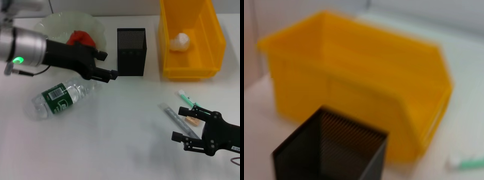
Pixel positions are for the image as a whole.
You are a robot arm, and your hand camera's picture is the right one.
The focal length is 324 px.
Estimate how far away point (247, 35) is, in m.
0.453
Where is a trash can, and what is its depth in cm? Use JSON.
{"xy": [357, 69], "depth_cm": 49.7}
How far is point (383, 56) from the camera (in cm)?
47.0
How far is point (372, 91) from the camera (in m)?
0.343
